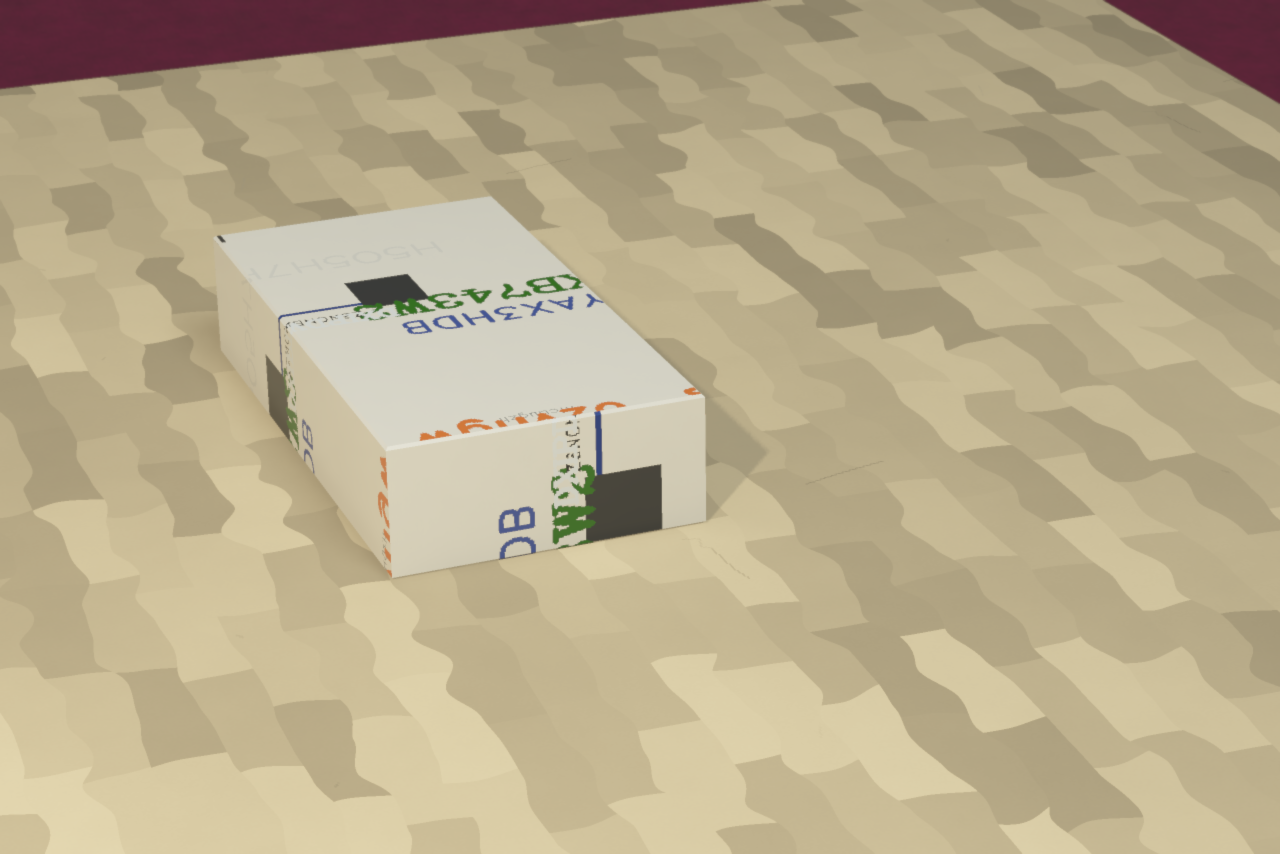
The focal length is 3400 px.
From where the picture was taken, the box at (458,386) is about 35 in away.
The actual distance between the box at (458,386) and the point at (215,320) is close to 7 in.
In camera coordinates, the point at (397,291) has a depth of 38 in.
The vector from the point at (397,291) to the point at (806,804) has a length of 10 in.
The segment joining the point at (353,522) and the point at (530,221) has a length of 10 in.
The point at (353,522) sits 36 in from the camera.
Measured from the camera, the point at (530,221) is 44 in away.
